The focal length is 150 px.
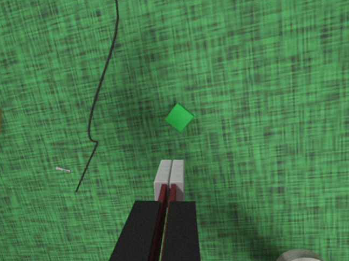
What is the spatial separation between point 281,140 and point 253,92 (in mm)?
93

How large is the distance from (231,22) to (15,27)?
377 millimetres

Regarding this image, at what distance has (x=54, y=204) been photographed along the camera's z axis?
1.102ft

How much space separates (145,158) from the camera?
0.29 metres

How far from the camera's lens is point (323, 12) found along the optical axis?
210mm

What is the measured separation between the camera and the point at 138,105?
0.27 meters

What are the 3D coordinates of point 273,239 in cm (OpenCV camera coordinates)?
(18.7, 20.6, 27.0)

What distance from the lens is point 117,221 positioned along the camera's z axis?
1.042ft

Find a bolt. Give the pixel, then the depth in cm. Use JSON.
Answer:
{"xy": [63, 169], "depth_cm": 31.2}

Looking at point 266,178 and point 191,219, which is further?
point 266,178

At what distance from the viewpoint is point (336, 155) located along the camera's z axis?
0.766 ft

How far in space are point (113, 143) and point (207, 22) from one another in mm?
261

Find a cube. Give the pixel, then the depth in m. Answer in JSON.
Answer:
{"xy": [179, 117], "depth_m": 0.232}

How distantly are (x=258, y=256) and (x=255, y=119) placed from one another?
0.884ft

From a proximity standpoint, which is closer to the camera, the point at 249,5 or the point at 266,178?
the point at 249,5

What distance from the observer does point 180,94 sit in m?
0.26

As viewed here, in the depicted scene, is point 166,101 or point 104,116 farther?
point 104,116

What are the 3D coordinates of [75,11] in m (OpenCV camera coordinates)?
(-0.166, -0.201, 0.266)

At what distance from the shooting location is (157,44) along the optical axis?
9.96 inches
